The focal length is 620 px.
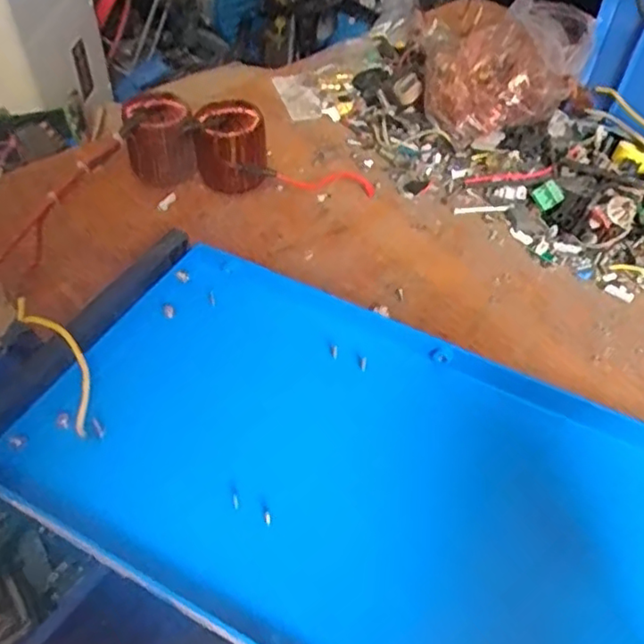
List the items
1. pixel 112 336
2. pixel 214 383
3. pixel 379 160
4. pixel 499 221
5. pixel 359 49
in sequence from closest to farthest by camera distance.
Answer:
1. pixel 112 336
2. pixel 214 383
3. pixel 499 221
4. pixel 379 160
5. pixel 359 49

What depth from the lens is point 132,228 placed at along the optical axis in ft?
2.248

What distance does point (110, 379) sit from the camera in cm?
39.2

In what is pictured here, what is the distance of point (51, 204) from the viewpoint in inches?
19.36

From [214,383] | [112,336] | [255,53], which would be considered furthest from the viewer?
[255,53]

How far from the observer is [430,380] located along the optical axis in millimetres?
389

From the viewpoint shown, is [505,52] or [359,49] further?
[359,49]

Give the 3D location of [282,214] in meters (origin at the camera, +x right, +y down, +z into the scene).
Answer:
(-0.038, -0.102, 0.585)

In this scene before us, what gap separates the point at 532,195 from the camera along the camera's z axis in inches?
22.96

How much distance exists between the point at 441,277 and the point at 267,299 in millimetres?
175

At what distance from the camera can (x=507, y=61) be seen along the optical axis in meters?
0.598

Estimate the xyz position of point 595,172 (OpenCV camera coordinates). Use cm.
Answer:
(25.9, -14.2, 58.3)

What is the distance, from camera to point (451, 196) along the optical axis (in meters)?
0.607

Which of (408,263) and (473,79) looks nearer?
(408,263)

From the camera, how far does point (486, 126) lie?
61.7 centimetres

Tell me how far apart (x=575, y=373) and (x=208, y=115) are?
38.8 centimetres

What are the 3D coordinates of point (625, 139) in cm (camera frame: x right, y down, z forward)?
(30.0, -18.0, 60.8)

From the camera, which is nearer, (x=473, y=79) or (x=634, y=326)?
(x=634, y=326)

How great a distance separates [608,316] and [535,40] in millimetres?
271

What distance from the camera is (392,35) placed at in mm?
845

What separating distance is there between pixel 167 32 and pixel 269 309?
1.662 metres

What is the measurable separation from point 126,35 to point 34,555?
1.459 metres

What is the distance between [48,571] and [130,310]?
0.636 metres
